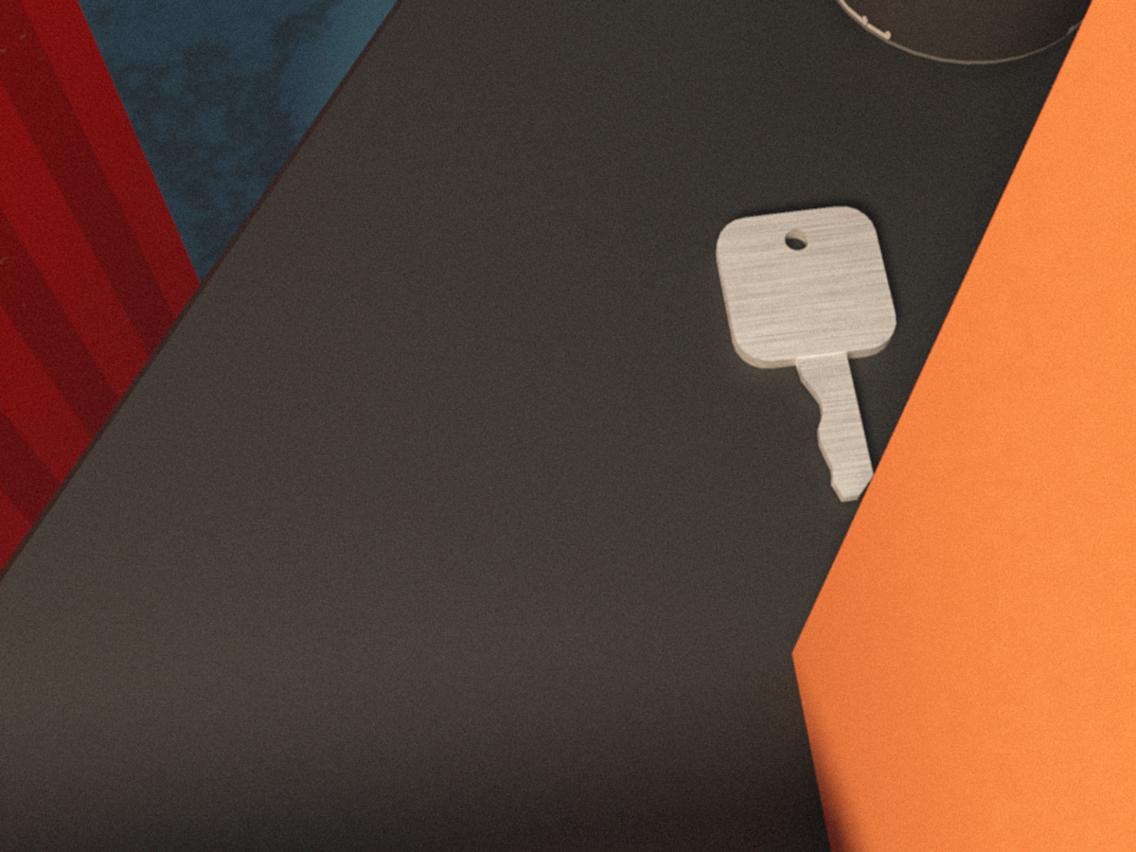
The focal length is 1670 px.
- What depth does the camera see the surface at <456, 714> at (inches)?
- 9.7 inches
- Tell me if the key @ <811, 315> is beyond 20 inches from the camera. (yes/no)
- No
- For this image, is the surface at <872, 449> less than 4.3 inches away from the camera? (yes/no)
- No
